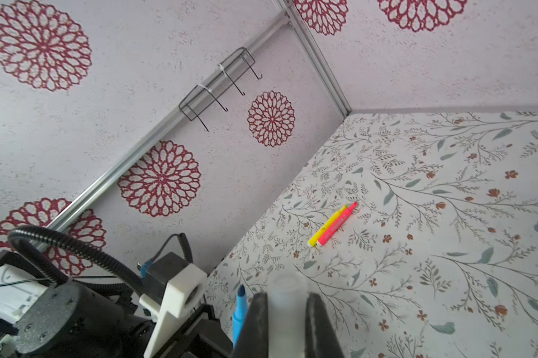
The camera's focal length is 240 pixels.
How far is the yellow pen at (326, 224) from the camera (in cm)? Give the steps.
Real size ≈ 11.0 cm
Endpoints: (309, 245), (342, 206)
Size in pixels = √((342 - 309)² + (245 - 206)²) = 51 px
Depth = focal length × real size / size in pixels = 240 × 11.0 / 51 = 51.8 cm
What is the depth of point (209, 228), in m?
0.767
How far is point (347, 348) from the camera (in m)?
0.358
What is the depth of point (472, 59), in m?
0.485
